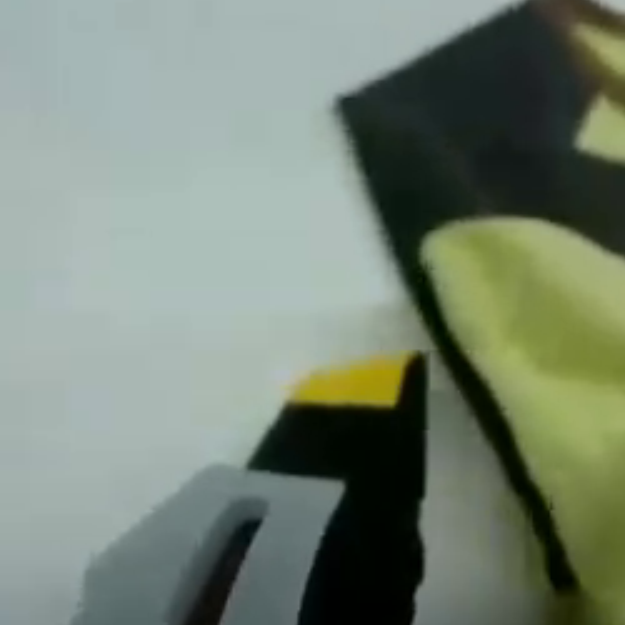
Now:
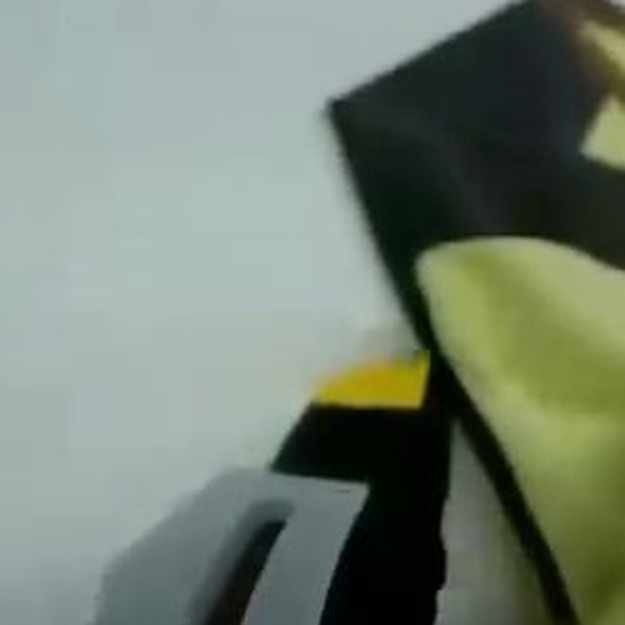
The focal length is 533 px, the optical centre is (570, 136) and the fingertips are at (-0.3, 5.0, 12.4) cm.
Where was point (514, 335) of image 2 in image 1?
[516, 306]
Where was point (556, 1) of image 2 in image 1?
[549, 5]
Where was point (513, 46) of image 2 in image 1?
[510, 47]
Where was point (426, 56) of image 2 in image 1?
[429, 56]
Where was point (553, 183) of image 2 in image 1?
[549, 175]
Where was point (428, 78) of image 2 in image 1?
[431, 77]
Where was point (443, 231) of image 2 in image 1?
[449, 214]
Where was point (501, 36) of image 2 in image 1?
[498, 38]
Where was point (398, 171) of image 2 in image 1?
[403, 162]
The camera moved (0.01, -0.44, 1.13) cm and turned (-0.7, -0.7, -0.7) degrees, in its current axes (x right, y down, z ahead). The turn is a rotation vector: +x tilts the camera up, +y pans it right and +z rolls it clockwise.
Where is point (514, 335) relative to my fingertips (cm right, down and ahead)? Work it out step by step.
In image 1: (516, 306)
Lens distortion: too large to triangulate
Estimated depth ≈ 11.1 cm
Right of the camera ≈ -1.2 cm
Down from the camera ≈ 4.4 cm
Offset = (right, down, depth) - fingertips = (-1.2, 4.4, 11.1) - (-0.3, 5.0, 12.4) = (-0.9, -0.6, -1.3) cm
Between the fingers? yes
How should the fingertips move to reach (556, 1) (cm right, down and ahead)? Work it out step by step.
In image 1: (549, 5)
Lens distortion: small
Without the rotation = (549, 5) rotated by (0.7, 0.7, 0.7) degrees = (557, -2)
Disparity in y = -2 - 1 = -3 px, too small to triangulate
Estimated depth ≈ 20.6 cm
Right of the camera = (x - centre x) · depth / focal length = (556 - 570) · 20.6 / 533 = -0.5 cm
Down from the camera = (y - centre y) · depth / focal length = (1 - 136) · 20.6 / 533 = -5.2 cm
Offset = (right, down, depth) - fingertips = (-0.5, -5.2, 20.6) - (-0.3, 5.0, 12.4) = (-0.2, -10.2, 8.2) cm
Between the fingers? no
